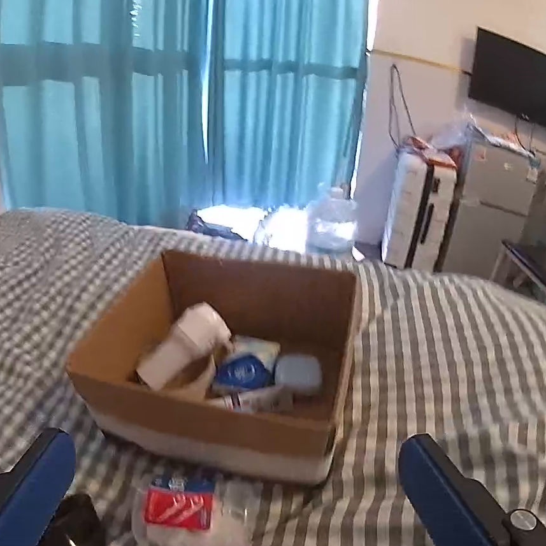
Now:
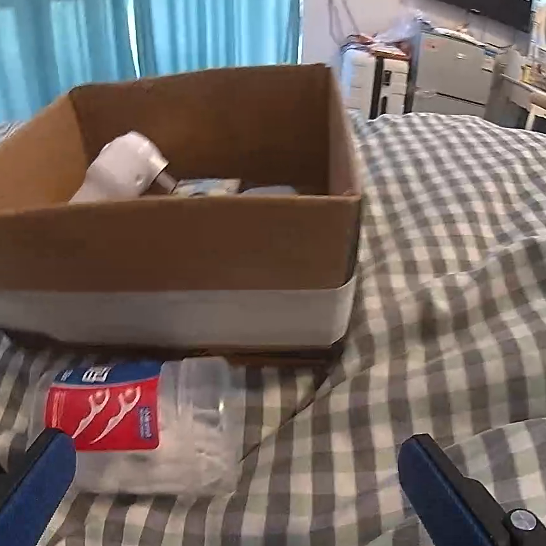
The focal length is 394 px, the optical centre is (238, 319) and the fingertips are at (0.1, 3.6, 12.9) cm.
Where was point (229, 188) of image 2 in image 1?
[271, 353]
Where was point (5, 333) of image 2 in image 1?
[102, 432]
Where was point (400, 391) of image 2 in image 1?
[349, 521]
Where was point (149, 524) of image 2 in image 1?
out of view
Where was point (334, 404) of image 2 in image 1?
[311, 520]
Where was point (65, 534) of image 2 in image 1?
out of view
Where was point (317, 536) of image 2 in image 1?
out of view
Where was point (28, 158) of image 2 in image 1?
[130, 314]
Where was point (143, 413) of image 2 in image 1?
[203, 511]
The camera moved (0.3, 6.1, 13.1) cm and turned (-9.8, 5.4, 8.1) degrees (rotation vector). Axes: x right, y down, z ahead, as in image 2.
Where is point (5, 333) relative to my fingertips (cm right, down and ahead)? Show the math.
In image 1: (102, 432)
Lens distortion: too large to triangulate
Depth ≈ 23.0 cm
Right of the camera ≈ -15.5 cm
Down from the camera ≈ 0.9 cm
Offset = (right, down, depth) − fingertips = (-15.5, 0.9, 23.0) − (0.1, 3.6, 12.9) = (-15.6, -2.7, 10.1) cm
Between the fingers? no
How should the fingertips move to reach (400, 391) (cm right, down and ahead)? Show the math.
In image 1: (349, 521)
Lens distortion: too large to triangulate
Depth ≈ 16.7 cm
Right of the camera ≈ 7.4 cm
Down from the camera ≈ 3.3 cm
Offset = (right, down, depth) − fingertips = (7.4, 3.3, 16.7) − (0.1, 3.6, 12.9) = (7.3, -0.3, 3.8) cm
Between the fingers? no
